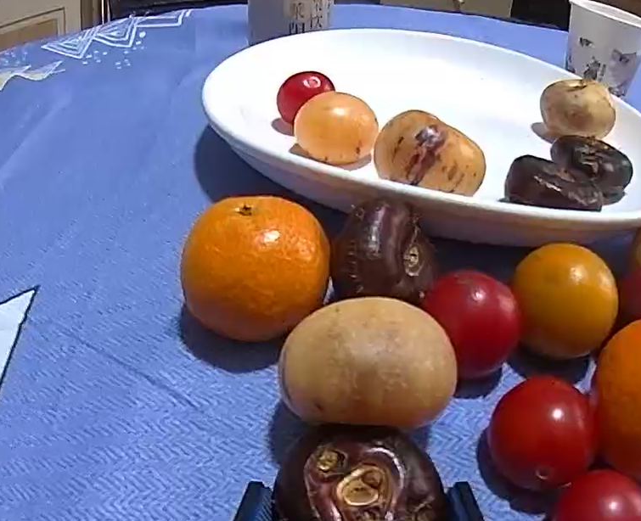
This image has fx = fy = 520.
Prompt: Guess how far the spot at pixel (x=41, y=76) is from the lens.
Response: 16.2 inches

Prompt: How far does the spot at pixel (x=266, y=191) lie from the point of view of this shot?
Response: 9.4 inches

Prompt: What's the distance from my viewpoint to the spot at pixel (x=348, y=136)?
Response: 9.0 inches

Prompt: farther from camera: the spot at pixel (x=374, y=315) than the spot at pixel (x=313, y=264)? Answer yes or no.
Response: no

